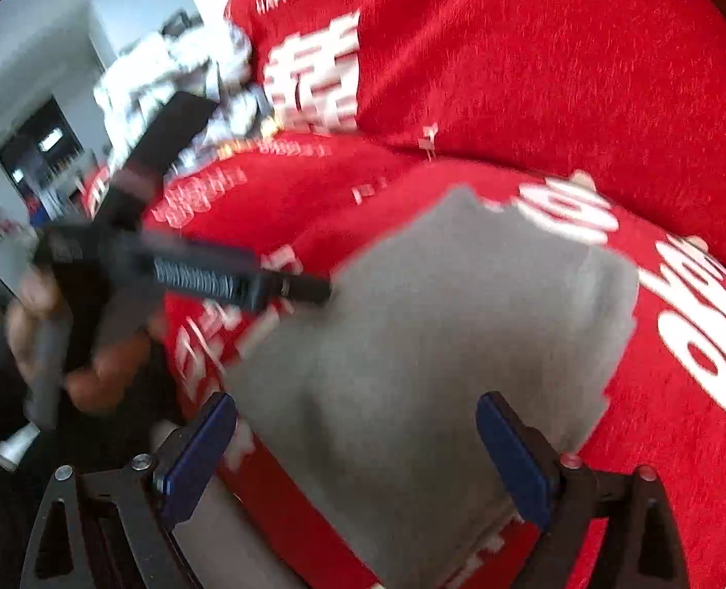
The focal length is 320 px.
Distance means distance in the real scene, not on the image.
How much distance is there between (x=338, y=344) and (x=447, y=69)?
445 millimetres

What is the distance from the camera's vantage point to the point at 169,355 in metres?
0.319

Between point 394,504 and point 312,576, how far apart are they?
11.0 centimetres

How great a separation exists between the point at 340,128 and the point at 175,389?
57.8 centimetres

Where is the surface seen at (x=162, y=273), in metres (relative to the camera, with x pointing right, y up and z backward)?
(-0.084, 0.010, -0.114)

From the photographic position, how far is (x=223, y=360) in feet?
0.900

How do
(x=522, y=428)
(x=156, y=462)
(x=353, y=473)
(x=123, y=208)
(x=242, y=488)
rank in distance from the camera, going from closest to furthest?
(x=156, y=462) < (x=522, y=428) < (x=123, y=208) < (x=353, y=473) < (x=242, y=488)

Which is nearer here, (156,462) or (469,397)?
(156,462)

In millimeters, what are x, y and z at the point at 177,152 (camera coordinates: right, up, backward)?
(-86, 68, -119)

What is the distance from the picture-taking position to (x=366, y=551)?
11.3 centimetres

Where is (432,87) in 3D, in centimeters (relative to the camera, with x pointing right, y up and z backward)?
(11.2, 33.1, -41.7)

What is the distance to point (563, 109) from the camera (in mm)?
285

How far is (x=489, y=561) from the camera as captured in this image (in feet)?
0.389

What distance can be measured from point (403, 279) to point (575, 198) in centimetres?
30.8

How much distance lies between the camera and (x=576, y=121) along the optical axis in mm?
282

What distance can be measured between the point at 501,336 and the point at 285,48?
0.806 metres

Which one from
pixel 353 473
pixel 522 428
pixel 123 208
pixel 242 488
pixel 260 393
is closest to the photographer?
pixel 522 428

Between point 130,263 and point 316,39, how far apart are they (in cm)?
67.1

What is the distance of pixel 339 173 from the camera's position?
50.3 centimetres

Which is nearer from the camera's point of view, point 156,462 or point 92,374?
point 156,462

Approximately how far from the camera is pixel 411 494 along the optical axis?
0.399 feet

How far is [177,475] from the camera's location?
6.2 centimetres

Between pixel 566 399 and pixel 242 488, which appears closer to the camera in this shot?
pixel 566 399
